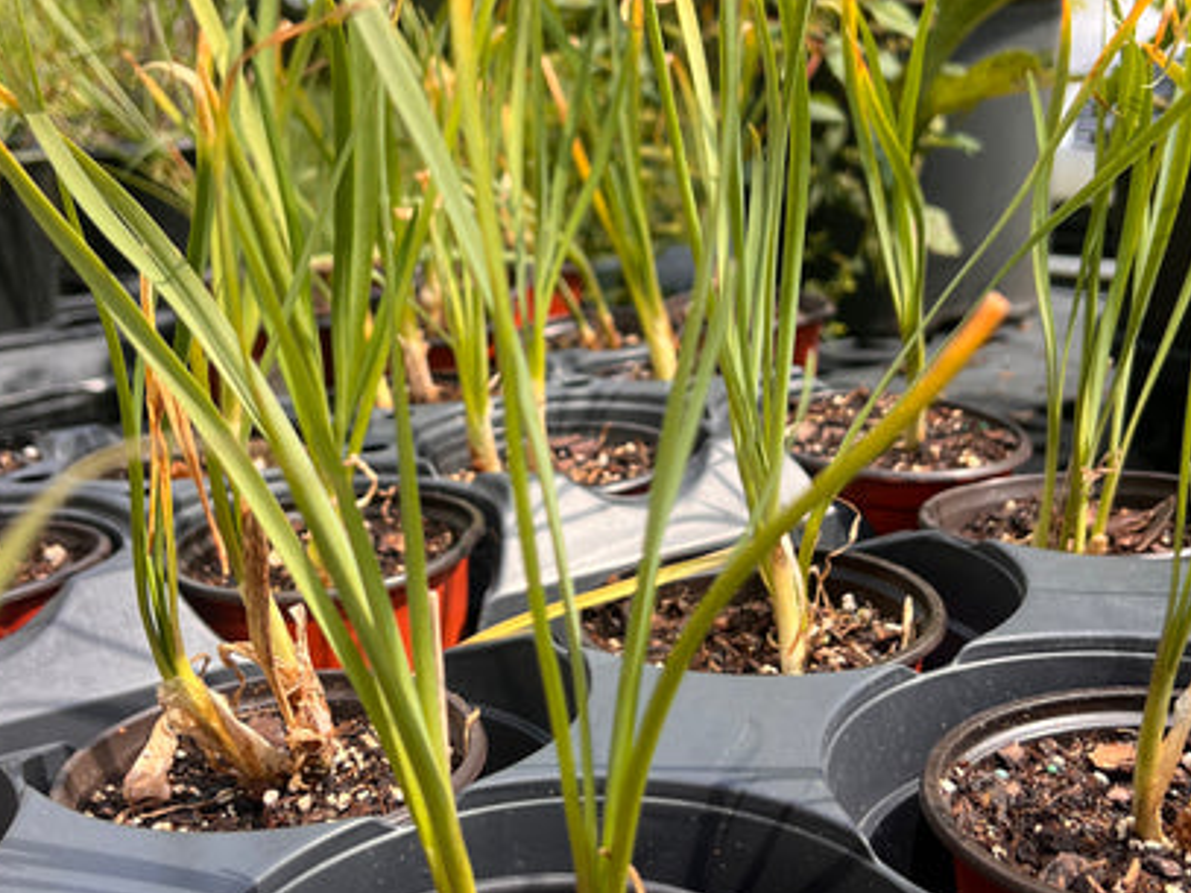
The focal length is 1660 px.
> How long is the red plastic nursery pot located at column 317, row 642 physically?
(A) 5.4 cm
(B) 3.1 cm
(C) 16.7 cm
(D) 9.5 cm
(D) 9.5 cm
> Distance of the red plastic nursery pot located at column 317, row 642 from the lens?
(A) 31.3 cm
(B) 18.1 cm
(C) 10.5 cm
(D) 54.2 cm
(D) 54.2 cm
